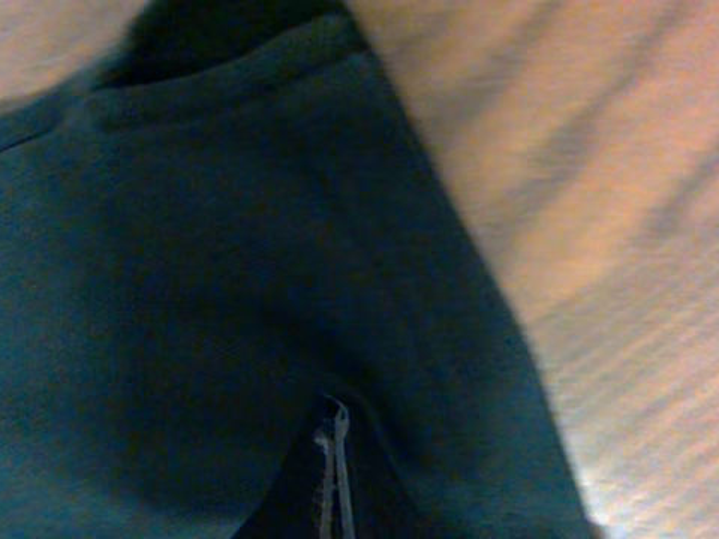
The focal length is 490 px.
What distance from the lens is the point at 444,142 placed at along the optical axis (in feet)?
0.31

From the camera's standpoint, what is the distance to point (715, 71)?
0.315 feet

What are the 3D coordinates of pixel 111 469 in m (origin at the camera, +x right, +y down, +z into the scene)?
(-0.052, 0.042, 0.098)

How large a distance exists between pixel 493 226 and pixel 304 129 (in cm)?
4.1

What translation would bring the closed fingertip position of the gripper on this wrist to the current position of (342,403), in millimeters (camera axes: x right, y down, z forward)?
(2, -8, 2)

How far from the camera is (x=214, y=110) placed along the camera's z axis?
0.09 m

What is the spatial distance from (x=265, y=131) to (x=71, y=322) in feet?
0.18

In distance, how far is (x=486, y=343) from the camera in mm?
97

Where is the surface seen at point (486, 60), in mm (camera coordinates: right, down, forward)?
(24, -40, 94)

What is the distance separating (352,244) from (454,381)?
34 millimetres

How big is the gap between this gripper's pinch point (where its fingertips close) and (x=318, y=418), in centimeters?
1.1

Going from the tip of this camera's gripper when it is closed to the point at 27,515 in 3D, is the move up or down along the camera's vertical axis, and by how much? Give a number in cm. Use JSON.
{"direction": "down", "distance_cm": 1.8}

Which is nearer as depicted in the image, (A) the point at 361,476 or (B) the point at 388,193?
(A) the point at 361,476

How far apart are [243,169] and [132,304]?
0.04 metres

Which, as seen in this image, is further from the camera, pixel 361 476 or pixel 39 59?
pixel 39 59

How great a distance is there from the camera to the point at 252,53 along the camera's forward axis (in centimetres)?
9.0

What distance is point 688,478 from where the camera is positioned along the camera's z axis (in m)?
0.10

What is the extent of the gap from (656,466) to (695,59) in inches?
3.18

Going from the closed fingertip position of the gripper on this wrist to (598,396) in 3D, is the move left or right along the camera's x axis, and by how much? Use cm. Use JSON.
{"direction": "right", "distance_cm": 5.4}

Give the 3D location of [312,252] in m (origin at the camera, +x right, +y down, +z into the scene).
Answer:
(-0.009, -0.003, 0.094)

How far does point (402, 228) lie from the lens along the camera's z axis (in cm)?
9.5

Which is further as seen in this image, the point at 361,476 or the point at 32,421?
the point at 32,421

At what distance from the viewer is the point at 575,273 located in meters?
0.10

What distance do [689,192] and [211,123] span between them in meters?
0.09

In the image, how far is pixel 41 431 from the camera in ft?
0.32
